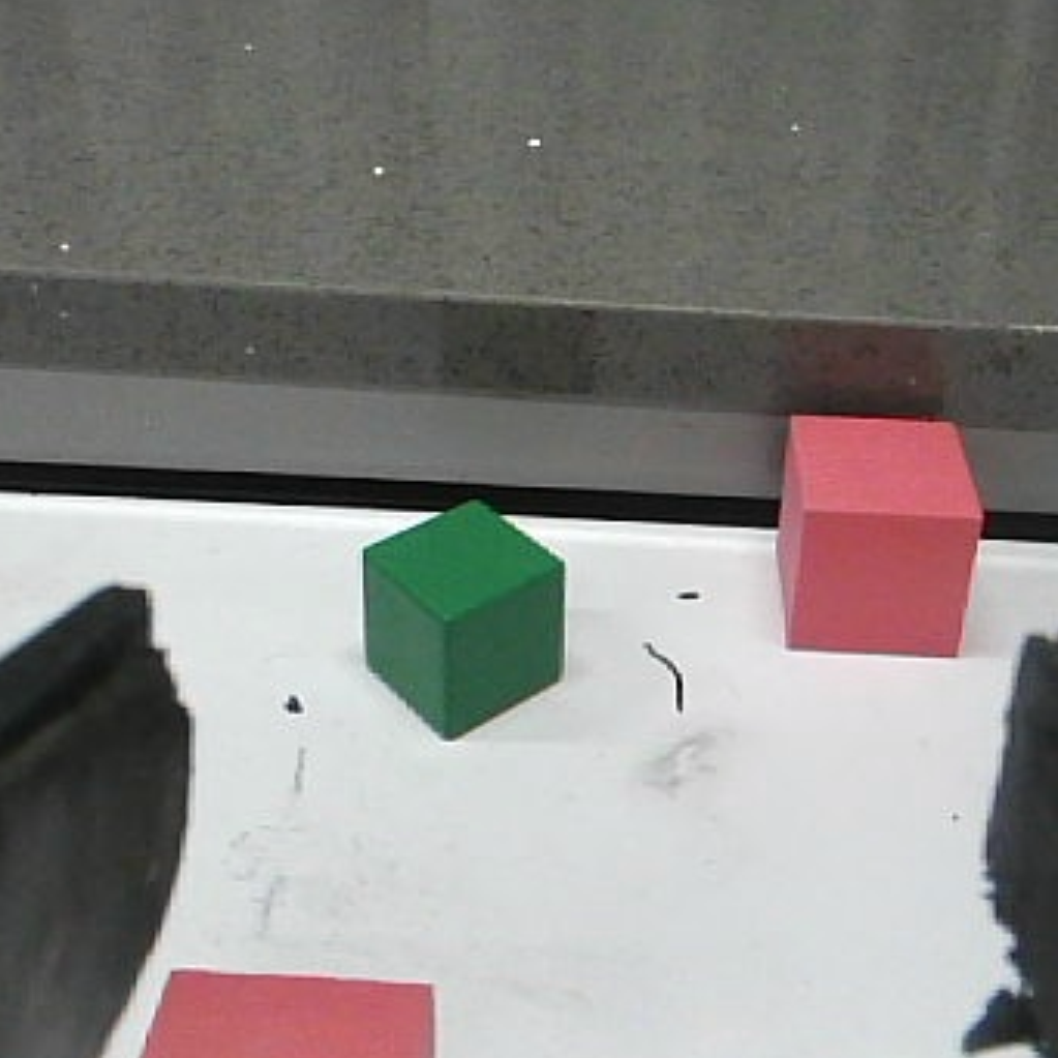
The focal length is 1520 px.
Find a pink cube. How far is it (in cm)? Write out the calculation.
Pixel: (882, 510)
Edge pixels: (876, 649), (885, 420)
Size in the image = √((885 - 876)² + (649 - 420)²) = 229 px
True size ≈ 8.0 cm
Depth = focal length · true size / size in the image = 1520 · 8.0 / 229 = 53.1 cm
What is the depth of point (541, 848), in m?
0.45
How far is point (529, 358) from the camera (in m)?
0.56
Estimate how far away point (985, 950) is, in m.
0.42
